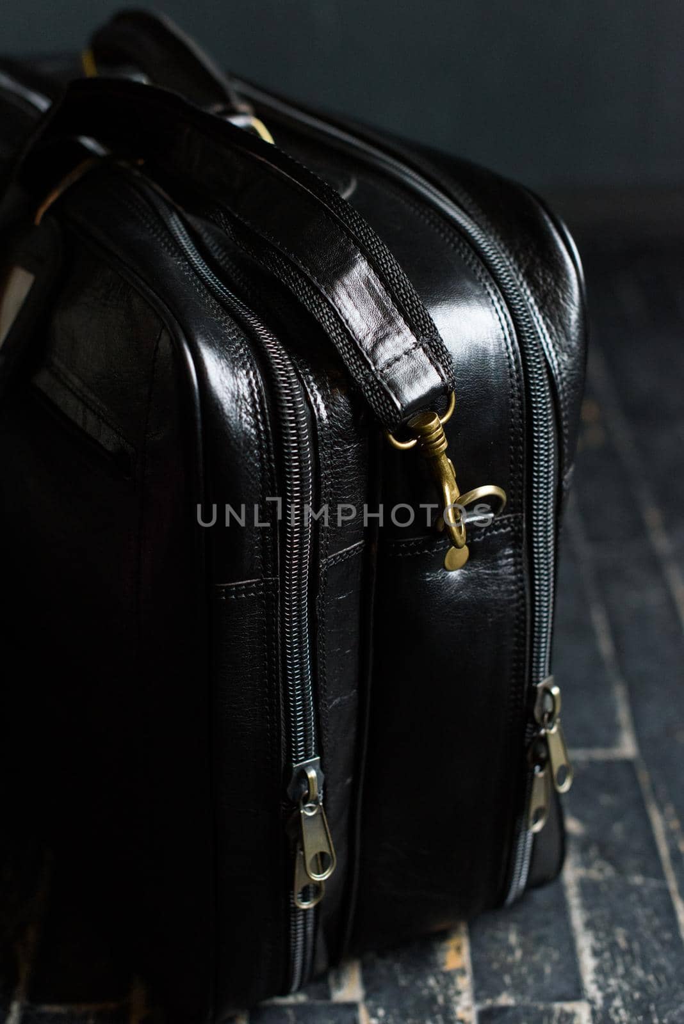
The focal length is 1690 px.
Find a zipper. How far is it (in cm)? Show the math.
Pixel: (543, 468)
Edges: (389, 155), (524, 886)
Apparent size = sqrt((524 - 389)^2 + (886 - 155)^2) = 743 px
Real size ≈ 40.0 cm
Depth = focal length * real size / apparent size = 1690 * 40.0 / 743 = 91.0 cm
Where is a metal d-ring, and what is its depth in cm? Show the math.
Pixel: (415, 440)
Edges: (393, 447), (455, 404)
Apparent size = sqrt((455 - 393)^2 + (447 - 404)^2) = 75 px
Real size ≈ 3.6 cm
Depth = focal length * real size / apparent size = 1690 * 3.6 / 75 = 81.1 cm
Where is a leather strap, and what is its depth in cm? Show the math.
Pixel: (275, 226)
Edges: (76, 82), (451, 374)
Apparent size = sqrt((451 - 76)^2 + (374 - 82)^2) = 475 px
Real size ≈ 23.8 cm
Depth = focal length * real size / apparent size = 1690 * 23.8 / 475 = 84.7 cm
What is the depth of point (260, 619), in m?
0.837
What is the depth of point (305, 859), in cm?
88.2
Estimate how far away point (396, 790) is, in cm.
93.2
